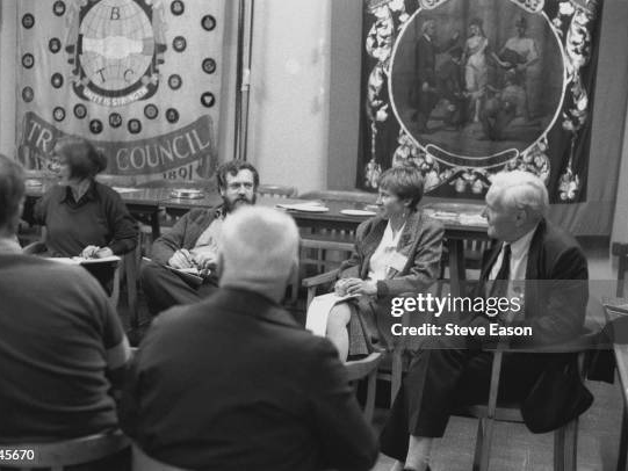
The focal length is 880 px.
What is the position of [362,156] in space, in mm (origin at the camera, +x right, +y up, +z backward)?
(347, 565, -6231)

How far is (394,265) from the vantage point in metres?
3.80

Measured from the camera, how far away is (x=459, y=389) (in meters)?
2.97

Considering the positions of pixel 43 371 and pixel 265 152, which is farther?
pixel 265 152

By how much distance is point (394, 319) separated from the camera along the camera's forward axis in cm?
369

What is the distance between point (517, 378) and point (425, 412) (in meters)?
0.33

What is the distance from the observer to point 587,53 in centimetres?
557

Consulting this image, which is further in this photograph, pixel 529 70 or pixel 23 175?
pixel 529 70

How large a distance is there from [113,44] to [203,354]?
18.2 feet

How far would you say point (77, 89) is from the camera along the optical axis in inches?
274

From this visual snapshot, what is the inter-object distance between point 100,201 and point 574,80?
3092mm

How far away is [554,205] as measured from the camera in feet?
19.0

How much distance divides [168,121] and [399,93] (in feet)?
6.07

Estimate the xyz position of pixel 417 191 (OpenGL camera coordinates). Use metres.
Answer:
(0.45, 0.19, -3.84)

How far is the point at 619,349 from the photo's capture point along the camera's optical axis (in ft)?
8.40

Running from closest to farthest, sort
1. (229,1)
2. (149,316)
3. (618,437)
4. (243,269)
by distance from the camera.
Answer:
(243,269), (618,437), (149,316), (229,1)

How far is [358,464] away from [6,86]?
255 inches

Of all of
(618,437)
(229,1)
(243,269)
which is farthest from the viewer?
(229,1)

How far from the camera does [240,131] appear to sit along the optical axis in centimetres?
667

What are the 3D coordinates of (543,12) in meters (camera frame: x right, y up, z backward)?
(1.48, 1.44, -5.66)

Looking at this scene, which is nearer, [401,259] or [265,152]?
[401,259]

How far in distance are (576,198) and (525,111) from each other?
26.0 inches

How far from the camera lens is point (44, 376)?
6.04ft
